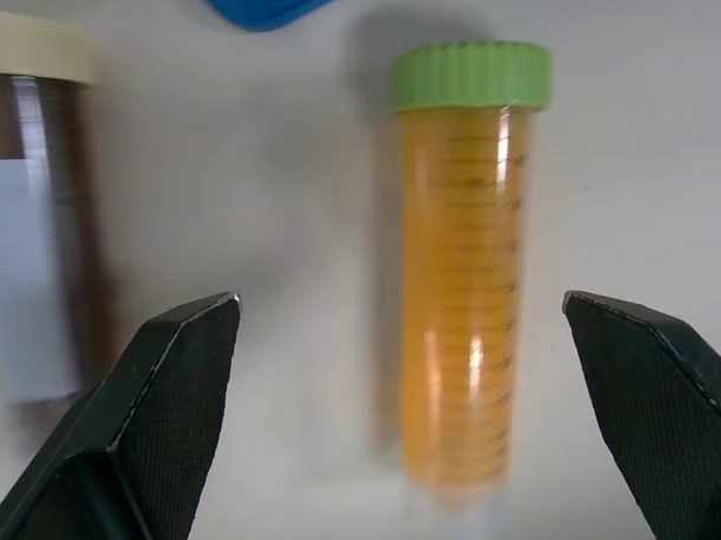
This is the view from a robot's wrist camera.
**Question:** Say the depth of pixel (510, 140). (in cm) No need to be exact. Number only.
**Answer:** 11

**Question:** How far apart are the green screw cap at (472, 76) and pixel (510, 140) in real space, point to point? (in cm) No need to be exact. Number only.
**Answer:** 2

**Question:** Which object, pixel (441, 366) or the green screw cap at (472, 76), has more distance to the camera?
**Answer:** pixel (441, 366)

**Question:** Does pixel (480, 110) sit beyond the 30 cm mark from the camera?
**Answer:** No

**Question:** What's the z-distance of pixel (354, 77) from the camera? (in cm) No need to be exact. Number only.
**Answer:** 12

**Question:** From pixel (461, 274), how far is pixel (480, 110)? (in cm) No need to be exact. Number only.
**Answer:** 4

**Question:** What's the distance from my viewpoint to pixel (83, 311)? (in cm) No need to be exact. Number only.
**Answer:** 12

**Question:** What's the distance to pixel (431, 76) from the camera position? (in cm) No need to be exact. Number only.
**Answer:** 11

